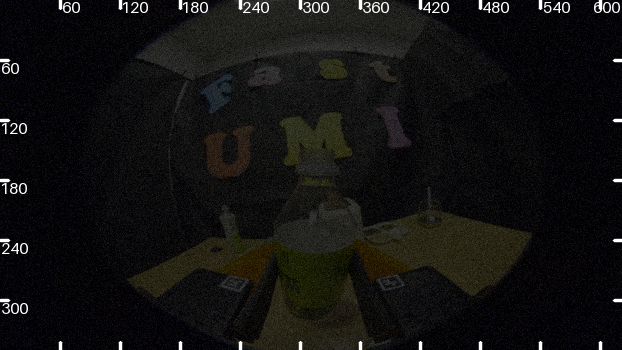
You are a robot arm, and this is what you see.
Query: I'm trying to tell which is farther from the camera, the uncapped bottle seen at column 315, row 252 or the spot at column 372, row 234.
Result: the spot at column 372, row 234
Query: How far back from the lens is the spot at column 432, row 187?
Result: approximately 0.750 m
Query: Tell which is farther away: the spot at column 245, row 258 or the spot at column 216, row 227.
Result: the spot at column 216, row 227
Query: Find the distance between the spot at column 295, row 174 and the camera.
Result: approximately 0.767 m
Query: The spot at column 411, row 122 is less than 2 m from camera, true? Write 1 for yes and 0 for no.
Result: 1
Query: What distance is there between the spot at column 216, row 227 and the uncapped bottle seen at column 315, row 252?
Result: approximately 0.886 m
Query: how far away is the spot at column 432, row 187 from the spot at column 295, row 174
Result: approximately 0.813 m
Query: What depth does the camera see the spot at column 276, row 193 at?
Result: approximately 0.754 m
